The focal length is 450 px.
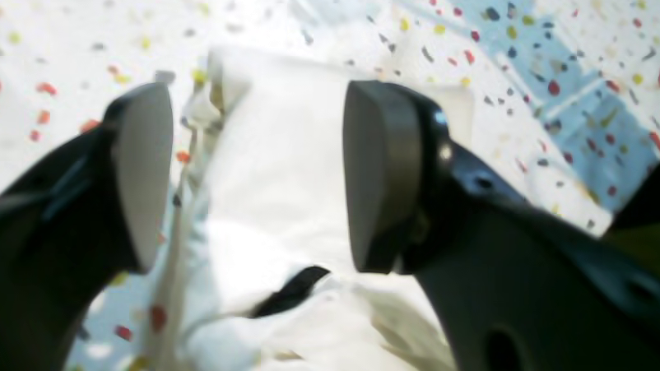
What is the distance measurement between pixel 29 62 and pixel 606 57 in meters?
0.450

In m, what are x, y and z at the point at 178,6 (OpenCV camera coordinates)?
(-0.102, -0.122, 0.284)

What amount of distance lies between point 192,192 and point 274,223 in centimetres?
5.2

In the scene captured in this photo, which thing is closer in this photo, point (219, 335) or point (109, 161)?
point (109, 161)

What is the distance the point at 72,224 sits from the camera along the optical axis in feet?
0.235

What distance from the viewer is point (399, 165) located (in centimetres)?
8.2

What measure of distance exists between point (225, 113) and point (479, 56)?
0.693 ft

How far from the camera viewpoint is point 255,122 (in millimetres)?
268

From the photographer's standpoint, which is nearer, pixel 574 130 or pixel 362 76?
pixel 362 76

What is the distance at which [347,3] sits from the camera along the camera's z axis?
333 millimetres

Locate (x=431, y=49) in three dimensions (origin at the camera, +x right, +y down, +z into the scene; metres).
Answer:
(0.077, -0.105, 0.348)

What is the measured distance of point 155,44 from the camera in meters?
0.272

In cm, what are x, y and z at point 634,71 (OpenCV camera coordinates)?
(26.2, -10.1, 41.8)

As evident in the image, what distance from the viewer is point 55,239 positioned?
6.8 centimetres

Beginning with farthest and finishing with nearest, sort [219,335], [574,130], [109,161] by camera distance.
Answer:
1. [574,130]
2. [219,335]
3. [109,161]

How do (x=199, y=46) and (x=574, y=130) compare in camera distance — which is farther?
(x=574, y=130)

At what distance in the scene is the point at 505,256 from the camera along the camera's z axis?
0.072 meters

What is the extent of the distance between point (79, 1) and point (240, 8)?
106 millimetres

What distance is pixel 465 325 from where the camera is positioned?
0.272ft

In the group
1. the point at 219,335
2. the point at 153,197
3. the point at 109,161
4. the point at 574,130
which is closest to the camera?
the point at 109,161

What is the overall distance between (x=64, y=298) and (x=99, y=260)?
1.1 centimetres

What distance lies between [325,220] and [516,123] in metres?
0.178

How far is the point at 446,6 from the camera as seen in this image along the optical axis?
365 millimetres
